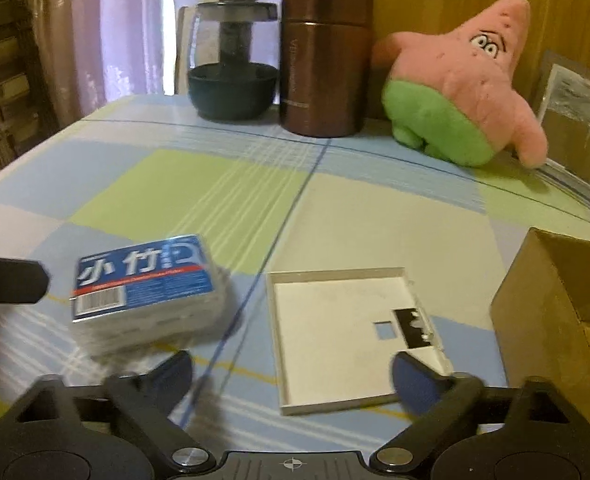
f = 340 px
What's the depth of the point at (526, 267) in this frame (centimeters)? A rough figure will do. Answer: 15 cm
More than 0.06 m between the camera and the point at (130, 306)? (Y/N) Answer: Y
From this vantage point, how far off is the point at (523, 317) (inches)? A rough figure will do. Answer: 6 in
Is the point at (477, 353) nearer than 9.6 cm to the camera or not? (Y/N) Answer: N
